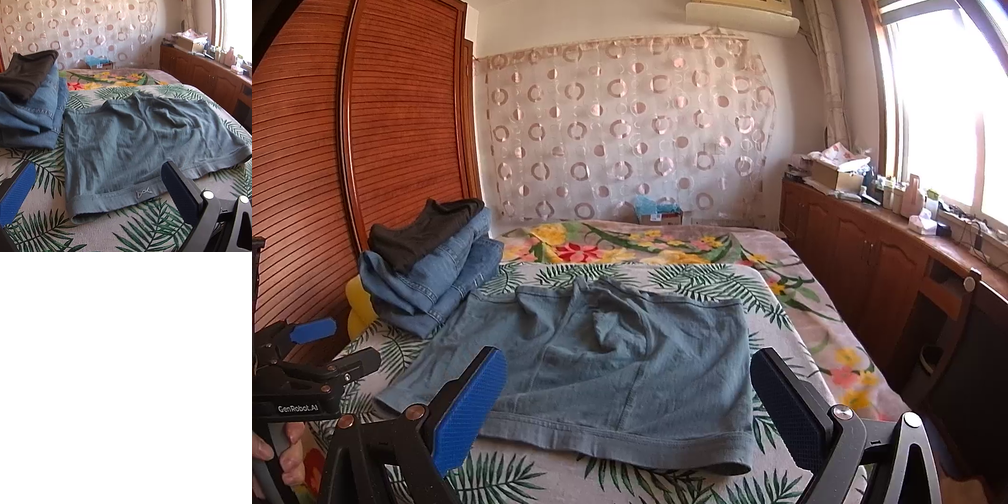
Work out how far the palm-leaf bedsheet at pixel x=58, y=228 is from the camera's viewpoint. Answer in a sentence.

The photo places the palm-leaf bedsheet at pixel x=58, y=228 at a depth of 14.0 centimetres.

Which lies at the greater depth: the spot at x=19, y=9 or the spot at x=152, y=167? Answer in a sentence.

When the spot at x=19, y=9 and the spot at x=152, y=167 are compared by camera distance, the farther is the spot at x=19, y=9.

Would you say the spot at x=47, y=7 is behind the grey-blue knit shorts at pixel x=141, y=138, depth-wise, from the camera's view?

Yes.

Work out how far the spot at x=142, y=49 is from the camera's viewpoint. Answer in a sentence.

The camera sees the spot at x=142, y=49 at a depth of 193.1 centimetres.

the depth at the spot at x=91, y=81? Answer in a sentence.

The camera is separated from the spot at x=91, y=81 by 116.7 centimetres.

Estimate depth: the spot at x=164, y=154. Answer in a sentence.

The spot at x=164, y=154 is at a depth of 25.1 centimetres.

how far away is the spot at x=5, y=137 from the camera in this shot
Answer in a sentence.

Relative to the camera, the spot at x=5, y=137 sits at a depth of 20.4 centimetres.

